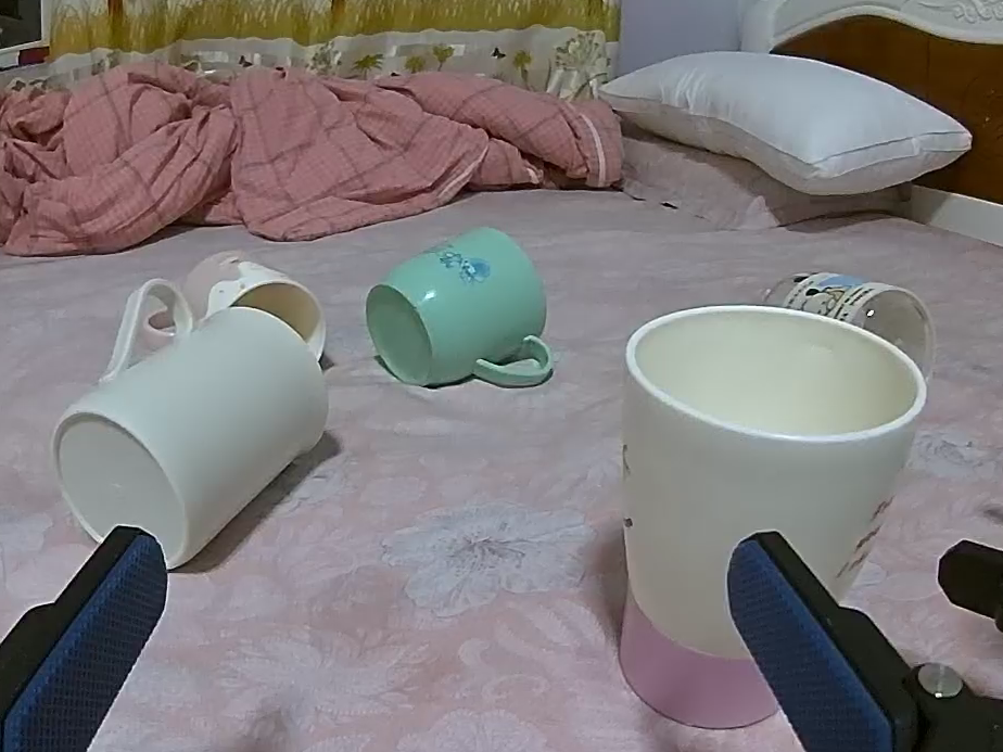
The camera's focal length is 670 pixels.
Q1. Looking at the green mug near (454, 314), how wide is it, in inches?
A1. about 4.6 in

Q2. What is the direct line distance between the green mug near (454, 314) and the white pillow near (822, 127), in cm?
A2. about 71.1 cm

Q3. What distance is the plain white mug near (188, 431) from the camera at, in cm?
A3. about 23.5 cm

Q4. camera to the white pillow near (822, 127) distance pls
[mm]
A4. about 787 mm

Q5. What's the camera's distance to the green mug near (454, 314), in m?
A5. about 0.402 m

